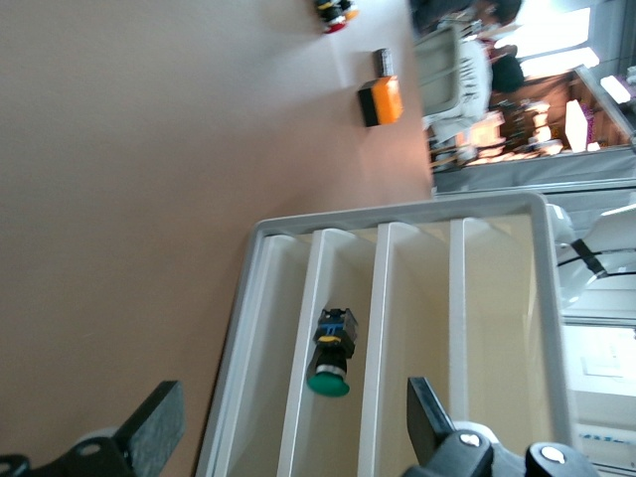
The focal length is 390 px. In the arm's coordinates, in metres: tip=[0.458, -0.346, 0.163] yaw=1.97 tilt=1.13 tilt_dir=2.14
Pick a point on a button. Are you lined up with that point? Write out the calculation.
Button: at (329, 357)
Spot straight below the gripper: (56, 355)
Error right in the image ≈ 0.177 m
Error up in the image ≈ -0.029 m
Image right, in the arm's axes = (cos(yaw), sin(yaw)) = (cos(1.97), sin(1.97)) = (-0.389, 0.921)
Image up, in the arm's axes = (-sin(yaw), cos(yaw)) = (-0.921, -0.389)
Move = error right · image right + error up · image up = 0.177 · (-0.389, 0.921) + (-0.029) · (-0.921, -0.389) = (-0.042, 0.174) m
Goal = tip + move = (0.458, -0.346) + (-0.042, 0.174) = (0.416, -0.172) m
Length of the move = √((-0.042)² + 0.174²) = 0.179 m
Lined up (within 0.02 m)? 0.179 ≥ 0.02, so no
